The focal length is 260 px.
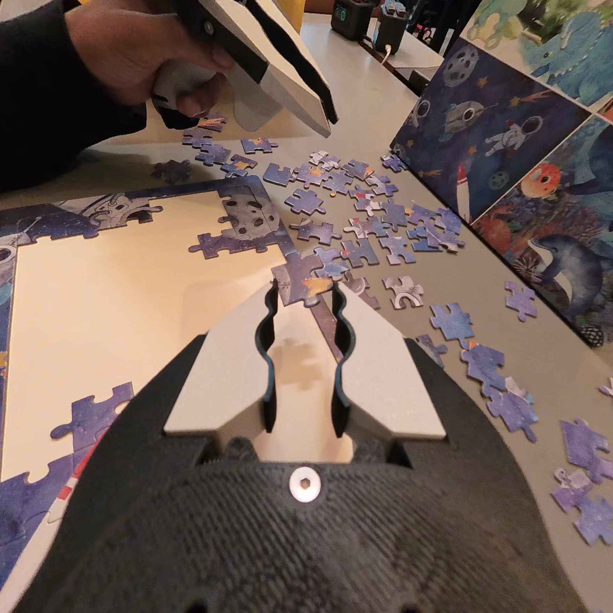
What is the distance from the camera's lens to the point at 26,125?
0.635 feet

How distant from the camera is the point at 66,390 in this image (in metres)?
0.15

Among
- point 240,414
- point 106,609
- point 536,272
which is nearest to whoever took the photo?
point 106,609

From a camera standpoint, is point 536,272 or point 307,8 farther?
point 307,8

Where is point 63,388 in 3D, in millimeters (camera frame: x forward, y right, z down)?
(151, -143, 48)

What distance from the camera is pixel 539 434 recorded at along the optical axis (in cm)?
17.6

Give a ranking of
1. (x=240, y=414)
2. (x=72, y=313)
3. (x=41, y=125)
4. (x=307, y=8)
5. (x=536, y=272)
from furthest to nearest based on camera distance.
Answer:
(x=307, y=8)
(x=536, y=272)
(x=41, y=125)
(x=72, y=313)
(x=240, y=414)

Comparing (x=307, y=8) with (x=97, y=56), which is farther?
(x=307, y=8)

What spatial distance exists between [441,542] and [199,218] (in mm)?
253

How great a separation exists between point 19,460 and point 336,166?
34.7cm

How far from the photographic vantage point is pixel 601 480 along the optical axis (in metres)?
0.17

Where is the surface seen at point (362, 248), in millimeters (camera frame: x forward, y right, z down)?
(240, 52, -54)

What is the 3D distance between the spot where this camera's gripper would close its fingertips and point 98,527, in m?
0.12

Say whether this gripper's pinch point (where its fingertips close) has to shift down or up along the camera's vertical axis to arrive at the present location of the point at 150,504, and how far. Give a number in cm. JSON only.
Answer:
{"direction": "down", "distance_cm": 5.1}

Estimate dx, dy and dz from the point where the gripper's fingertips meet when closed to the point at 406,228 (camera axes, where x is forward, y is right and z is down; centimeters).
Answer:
(11.2, 10.3, -6.6)

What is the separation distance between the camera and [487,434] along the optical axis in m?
0.06

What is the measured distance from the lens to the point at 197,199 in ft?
0.80

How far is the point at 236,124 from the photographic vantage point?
317mm

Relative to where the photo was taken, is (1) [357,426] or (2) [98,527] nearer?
(2) [98,527]

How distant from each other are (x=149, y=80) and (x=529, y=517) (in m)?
0.33

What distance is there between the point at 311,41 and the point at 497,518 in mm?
701

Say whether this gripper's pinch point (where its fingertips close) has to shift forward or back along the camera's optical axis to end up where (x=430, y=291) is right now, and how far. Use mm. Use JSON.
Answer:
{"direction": "forward", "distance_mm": 75}

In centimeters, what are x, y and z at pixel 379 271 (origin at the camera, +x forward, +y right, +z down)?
(23.0, 6.5, -3.1)

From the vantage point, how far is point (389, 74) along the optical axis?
462 millimetres

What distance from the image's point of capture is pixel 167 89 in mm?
215

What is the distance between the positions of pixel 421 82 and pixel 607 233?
0.39 meters

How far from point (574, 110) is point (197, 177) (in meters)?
0.33
